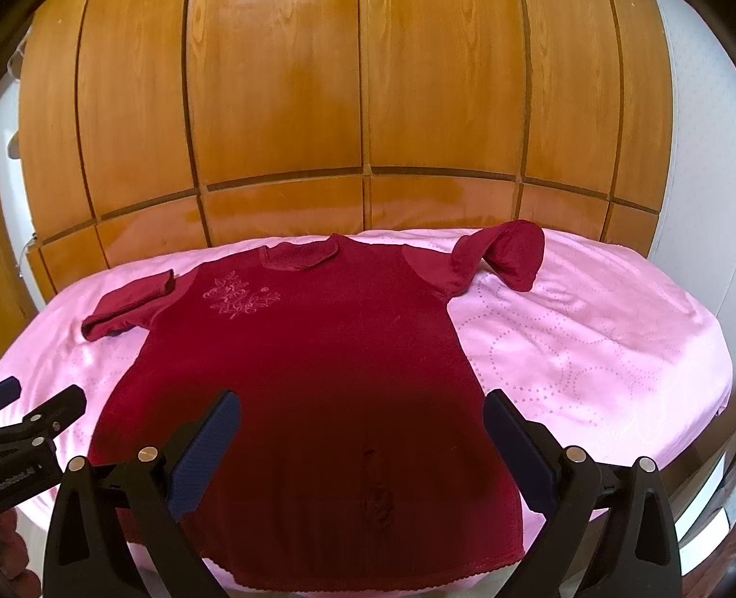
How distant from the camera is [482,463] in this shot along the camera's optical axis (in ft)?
0.652

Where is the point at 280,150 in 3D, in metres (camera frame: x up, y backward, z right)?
(0.321, -0.562, -0.186)

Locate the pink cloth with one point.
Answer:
(603, 354)

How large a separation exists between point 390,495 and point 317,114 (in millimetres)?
641

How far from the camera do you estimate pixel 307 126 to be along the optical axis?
0.539 m

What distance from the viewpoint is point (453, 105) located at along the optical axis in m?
0.527

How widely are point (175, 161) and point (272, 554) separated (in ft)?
2.440

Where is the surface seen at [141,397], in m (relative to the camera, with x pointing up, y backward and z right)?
(-0.107, -0.243, -0.249)

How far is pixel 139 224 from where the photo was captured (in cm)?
59.3

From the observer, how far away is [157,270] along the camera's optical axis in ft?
1.701

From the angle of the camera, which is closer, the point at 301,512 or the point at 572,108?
the point at 301,512

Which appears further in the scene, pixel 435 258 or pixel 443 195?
pixel 443 195

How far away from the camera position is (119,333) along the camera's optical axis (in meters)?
0.352

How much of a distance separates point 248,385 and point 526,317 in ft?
1.175

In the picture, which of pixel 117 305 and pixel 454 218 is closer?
pixel 117 305

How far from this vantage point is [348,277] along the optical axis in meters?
0.448

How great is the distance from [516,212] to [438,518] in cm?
72.7

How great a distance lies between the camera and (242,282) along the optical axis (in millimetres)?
449
